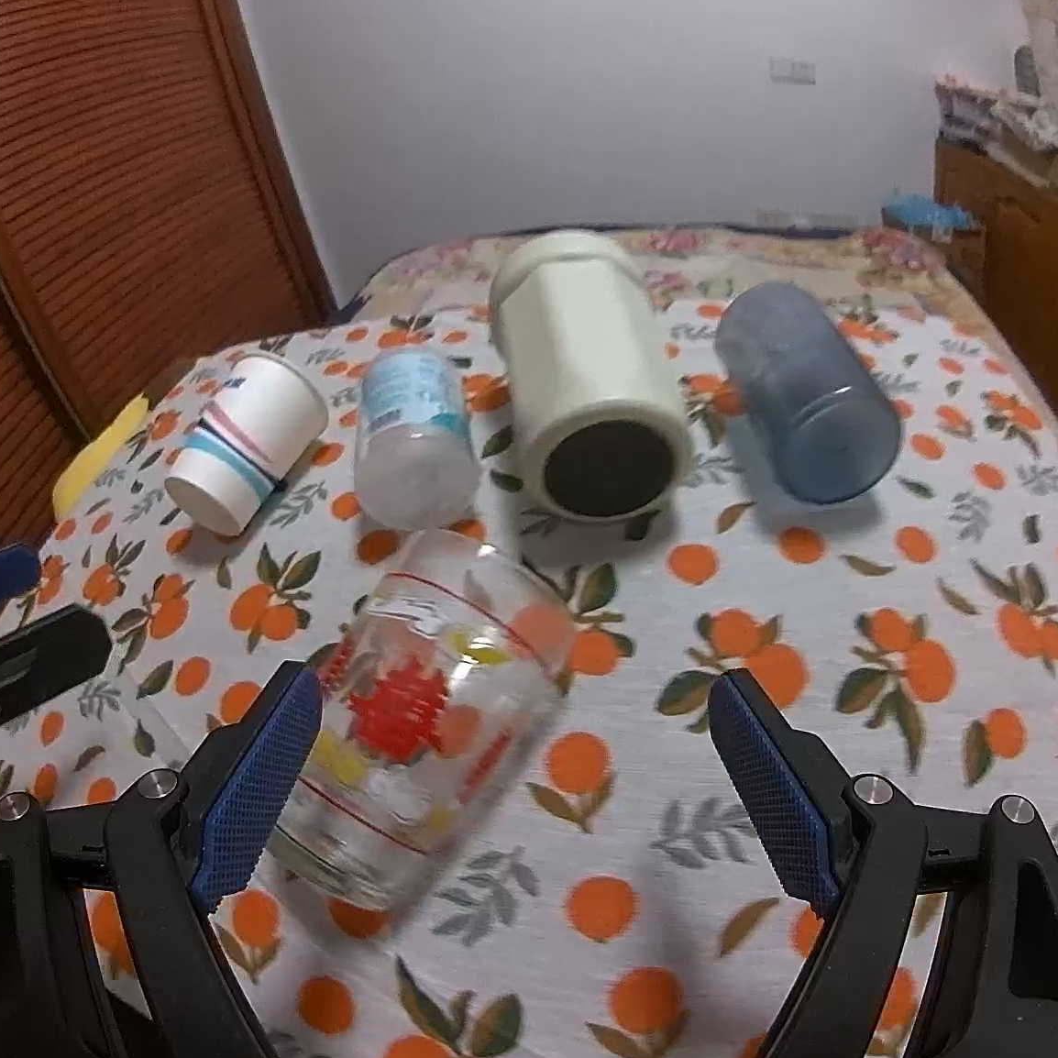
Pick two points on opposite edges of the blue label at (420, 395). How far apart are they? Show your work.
Real size ~ 4.8 cm
Edges: (361, 395), (462, 395)
Size in pixels = 462 - 361 = 101 px
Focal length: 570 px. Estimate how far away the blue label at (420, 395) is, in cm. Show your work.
Distance from the camera = focal length * real size / size in pixels = 570 * 4.8 / 101 = 27.1 cm
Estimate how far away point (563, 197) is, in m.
1.879
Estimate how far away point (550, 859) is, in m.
0.149
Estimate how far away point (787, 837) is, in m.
0.071
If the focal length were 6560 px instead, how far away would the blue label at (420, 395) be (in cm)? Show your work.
Distance from the camera = focal length * real size / size in pixels = 6560 * 4.8 / 101 = 311.8 cm
